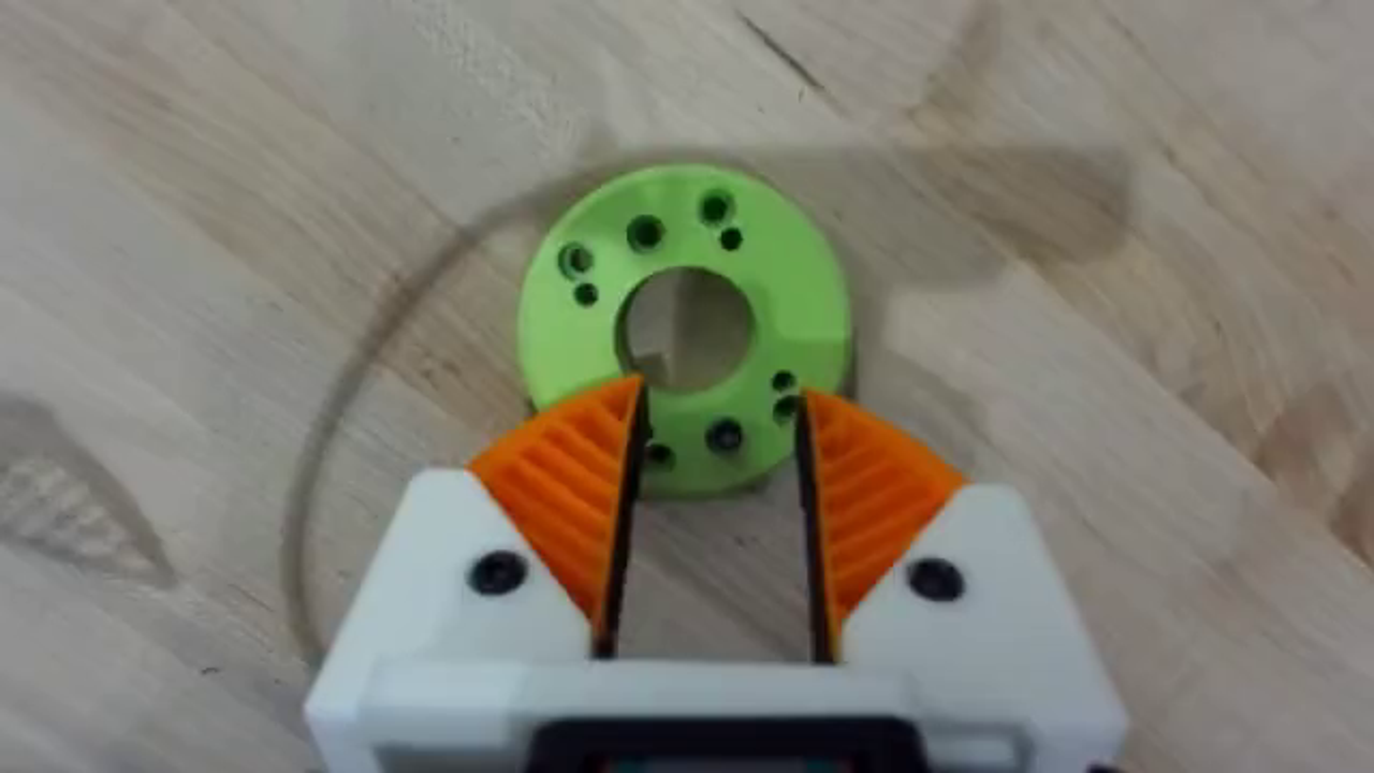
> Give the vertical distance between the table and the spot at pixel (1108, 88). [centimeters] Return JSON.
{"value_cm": 0.0}
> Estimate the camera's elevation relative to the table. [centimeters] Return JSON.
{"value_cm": 22.1}
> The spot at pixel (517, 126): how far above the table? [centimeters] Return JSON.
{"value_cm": 0.0}
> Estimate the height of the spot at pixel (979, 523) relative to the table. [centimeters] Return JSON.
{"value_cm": 10.2}
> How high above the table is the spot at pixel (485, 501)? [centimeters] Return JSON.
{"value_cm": 10.2}
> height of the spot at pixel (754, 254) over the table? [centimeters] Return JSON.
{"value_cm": 2.1}
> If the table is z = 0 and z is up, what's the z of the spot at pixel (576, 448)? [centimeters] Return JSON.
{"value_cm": 8.3}
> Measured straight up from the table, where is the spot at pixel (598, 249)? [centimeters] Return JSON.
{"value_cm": 2.1}
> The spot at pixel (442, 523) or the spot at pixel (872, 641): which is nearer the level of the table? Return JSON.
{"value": "spot at pixel (442, 523)"}
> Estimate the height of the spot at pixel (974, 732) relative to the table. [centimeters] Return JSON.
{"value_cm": 14.2}
